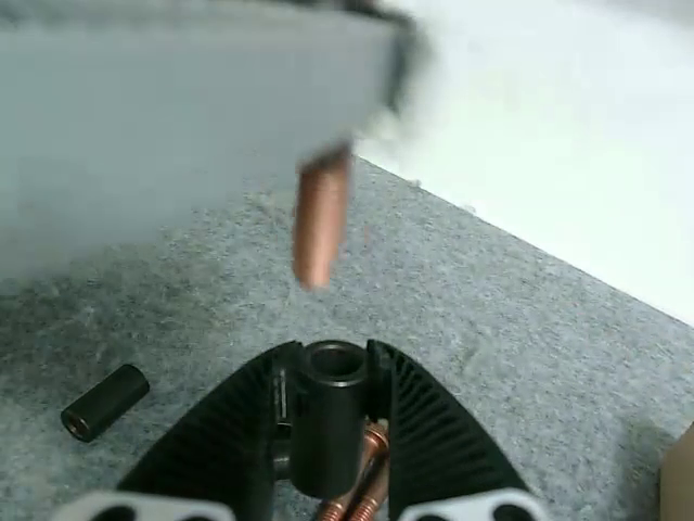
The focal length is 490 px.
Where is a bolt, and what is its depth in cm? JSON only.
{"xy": [322, 223], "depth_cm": 9.6}
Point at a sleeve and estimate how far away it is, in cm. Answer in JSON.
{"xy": [328, 407], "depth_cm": 11.4}
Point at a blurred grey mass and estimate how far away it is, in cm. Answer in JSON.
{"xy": [196, 98], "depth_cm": 4.6}
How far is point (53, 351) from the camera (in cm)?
24.7
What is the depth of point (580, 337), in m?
0.364
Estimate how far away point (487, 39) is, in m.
0.427
